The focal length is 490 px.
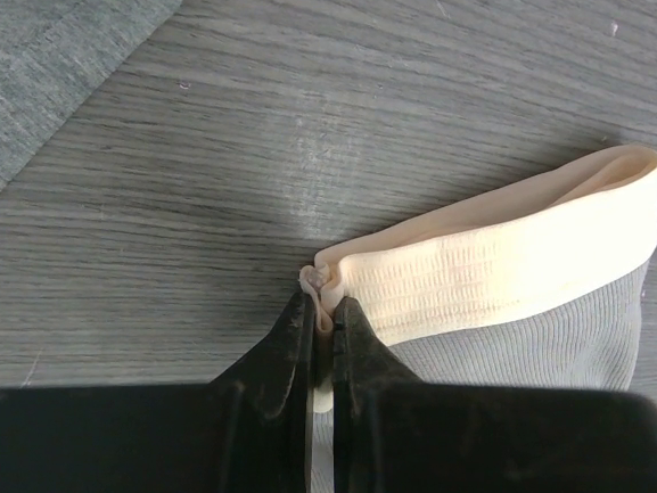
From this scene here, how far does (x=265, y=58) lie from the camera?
0.12m

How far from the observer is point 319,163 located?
0.13 metres

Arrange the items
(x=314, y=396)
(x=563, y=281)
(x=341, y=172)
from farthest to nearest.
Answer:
(x=563, y=281) > (x=341, y=172) > (x=314, y=396)

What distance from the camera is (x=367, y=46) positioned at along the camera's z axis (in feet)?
0.41

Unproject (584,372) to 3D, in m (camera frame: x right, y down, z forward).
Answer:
(0.111, 0.055, 0.212)

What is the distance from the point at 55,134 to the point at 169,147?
0.02 m

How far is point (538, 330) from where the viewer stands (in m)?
0.18

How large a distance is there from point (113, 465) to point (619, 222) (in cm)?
16.3

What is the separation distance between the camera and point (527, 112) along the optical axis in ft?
0.49

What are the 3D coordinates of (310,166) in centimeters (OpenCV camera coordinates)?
(-0.5, -2.1, 13.2)

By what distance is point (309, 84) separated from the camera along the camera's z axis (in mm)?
122

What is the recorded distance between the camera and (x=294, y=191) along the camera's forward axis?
0.438ft

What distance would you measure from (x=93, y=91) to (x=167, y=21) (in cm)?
2.2

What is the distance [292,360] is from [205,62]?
2.74 inches

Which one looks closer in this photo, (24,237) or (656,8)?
(24,237)

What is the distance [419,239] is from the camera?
0.14m

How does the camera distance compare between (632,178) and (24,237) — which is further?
(632,178)

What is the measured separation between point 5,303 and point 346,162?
0.305 ft

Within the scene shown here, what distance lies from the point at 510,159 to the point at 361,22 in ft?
0.22

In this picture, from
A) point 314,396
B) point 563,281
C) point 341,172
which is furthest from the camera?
point 563,281

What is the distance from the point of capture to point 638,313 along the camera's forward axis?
0.21m

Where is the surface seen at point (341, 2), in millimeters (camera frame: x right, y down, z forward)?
(3, -58, 117)
